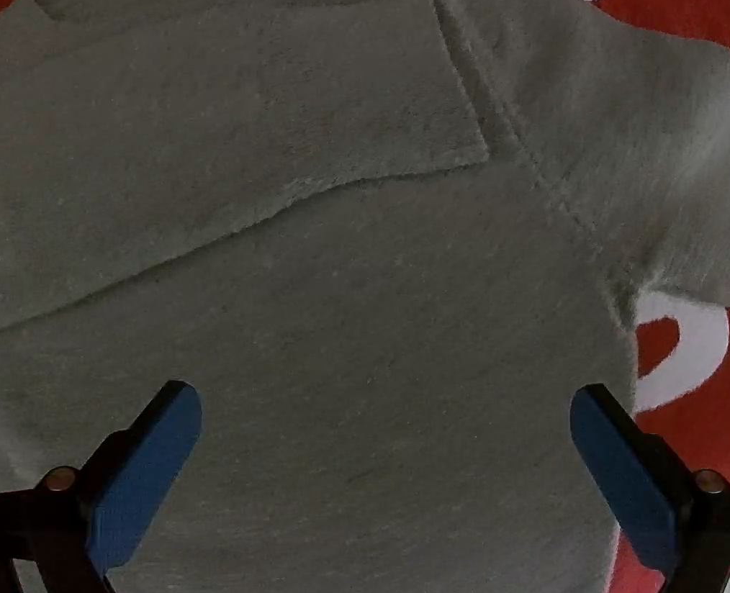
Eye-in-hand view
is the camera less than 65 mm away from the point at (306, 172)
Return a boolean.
false
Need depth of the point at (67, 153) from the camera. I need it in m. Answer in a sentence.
The point at (67, 153) is at a depth of 0.159 m.
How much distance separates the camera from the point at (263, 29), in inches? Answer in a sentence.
From where the picture was taken, the point at (263, 29) is about 6.6 in away.
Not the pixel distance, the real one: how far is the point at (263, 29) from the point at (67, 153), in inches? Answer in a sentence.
The point at (67, 153) lies at a distance from the point at (263, 29) of about 4.1 in.
